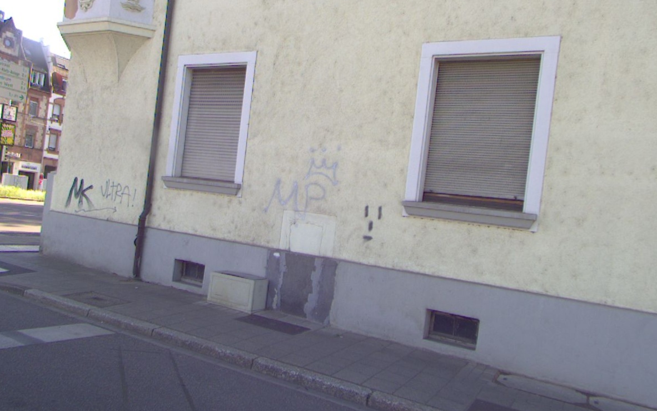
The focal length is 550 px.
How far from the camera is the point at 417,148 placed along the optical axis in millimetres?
6964

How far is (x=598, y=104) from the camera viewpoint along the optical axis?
617cm

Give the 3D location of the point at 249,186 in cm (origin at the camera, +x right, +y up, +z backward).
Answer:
(-117, 27, -799)

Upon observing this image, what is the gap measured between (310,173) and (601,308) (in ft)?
12.3

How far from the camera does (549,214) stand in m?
6.30

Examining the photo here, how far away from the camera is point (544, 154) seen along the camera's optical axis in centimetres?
633

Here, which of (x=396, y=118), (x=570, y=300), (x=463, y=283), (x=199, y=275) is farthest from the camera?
(x=199, y=275)

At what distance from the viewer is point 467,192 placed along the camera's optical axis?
6823 millimetres

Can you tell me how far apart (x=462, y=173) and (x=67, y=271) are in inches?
252

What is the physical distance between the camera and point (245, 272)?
309 inches

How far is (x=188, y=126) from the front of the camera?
8.78m

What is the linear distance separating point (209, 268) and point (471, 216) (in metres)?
3.85

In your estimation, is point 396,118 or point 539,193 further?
point 396,118

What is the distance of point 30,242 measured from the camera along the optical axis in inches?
474

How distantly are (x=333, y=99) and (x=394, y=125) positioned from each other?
0.96 meters

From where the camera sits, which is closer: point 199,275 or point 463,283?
point 463,283

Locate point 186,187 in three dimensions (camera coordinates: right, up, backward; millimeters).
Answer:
(-2231, 273, -8424)

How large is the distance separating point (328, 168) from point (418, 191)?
1270 millimetres

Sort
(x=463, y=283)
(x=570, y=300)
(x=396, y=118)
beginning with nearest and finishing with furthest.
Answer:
(x=570, y=300)
(x=463, y=283)
(x=396, y=118)

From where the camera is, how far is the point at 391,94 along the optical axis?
23.4ft

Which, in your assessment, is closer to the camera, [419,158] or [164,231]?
[419,158]

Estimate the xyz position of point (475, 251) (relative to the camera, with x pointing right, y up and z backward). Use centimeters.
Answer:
(170, -52, -661)

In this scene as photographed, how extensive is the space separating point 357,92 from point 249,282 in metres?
2.83
